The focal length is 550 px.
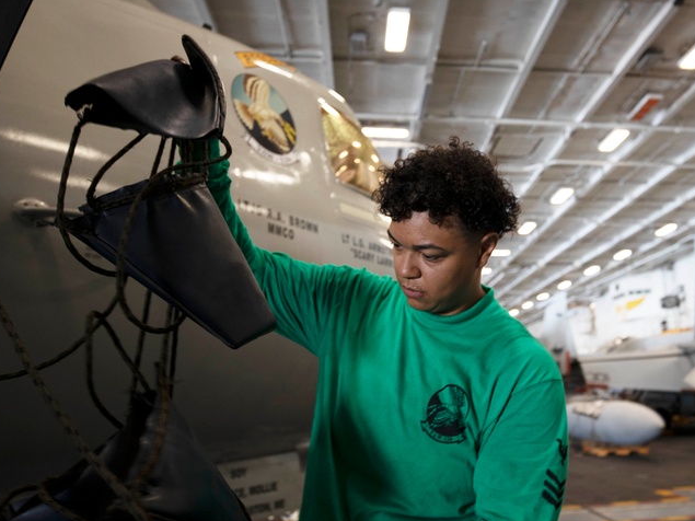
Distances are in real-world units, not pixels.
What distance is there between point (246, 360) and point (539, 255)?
23525 mm

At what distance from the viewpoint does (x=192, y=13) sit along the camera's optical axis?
8.43 metres

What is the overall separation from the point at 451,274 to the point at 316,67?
8823mm

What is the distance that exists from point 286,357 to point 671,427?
14.8 meters

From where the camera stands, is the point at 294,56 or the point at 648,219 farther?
the point at 648,219

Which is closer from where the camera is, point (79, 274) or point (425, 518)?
point (425, 518)

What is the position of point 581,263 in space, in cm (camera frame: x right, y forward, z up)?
(1084, 2502, -14)

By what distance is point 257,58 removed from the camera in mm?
2916

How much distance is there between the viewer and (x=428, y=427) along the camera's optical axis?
4.59 feet

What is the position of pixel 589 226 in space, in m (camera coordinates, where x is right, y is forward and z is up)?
(8.72, 19.53, 1.22)

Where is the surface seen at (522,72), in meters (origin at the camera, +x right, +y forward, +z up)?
(3.08, 9.67, 3.27)

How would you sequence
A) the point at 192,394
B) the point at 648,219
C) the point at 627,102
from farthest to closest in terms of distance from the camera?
the point at 648,219 > the point at 627,102 > the point at 192,394

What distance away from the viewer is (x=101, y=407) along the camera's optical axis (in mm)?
1193

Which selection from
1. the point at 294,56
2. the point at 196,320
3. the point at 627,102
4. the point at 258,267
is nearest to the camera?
the point at 196,320

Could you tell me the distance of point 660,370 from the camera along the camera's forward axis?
13005 mm

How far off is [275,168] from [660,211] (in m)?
19.0

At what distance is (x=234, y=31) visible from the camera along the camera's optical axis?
888 cm

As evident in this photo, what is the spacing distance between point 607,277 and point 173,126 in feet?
104

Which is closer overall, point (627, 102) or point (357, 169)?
point (357, 169)

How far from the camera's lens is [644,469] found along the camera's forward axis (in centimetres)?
831

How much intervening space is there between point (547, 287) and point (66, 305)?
32.1 metres

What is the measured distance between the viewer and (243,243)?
1.55m

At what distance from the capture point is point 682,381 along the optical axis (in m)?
12.7
